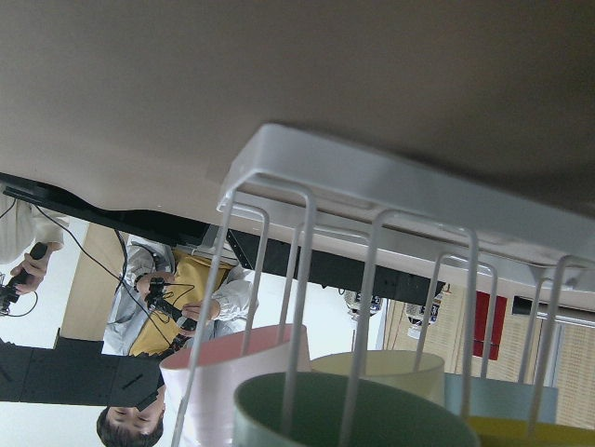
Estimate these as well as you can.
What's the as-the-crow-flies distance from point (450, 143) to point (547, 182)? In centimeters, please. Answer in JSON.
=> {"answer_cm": 3.5}
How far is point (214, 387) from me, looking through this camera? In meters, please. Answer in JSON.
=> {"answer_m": 0.189}
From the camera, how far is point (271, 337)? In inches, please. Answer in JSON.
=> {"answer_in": 9.4}
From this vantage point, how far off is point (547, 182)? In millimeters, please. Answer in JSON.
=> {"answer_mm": 121}
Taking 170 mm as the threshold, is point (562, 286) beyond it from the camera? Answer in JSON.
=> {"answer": true}
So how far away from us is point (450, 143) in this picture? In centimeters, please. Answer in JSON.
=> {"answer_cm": 10.9}
